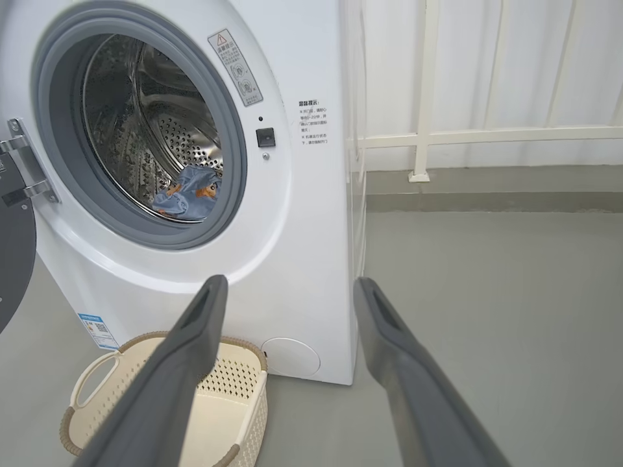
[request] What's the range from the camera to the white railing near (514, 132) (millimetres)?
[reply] 1094 millimetres.
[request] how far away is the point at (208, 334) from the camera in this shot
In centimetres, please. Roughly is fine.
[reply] 8 centimetres.
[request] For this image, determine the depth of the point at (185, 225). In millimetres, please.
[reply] 526 millimetres.
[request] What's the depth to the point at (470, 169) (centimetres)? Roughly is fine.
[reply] 126 centimetres.
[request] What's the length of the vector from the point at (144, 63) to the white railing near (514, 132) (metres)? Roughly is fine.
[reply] 1.11 metres.
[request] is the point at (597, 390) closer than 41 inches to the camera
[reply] Yes.
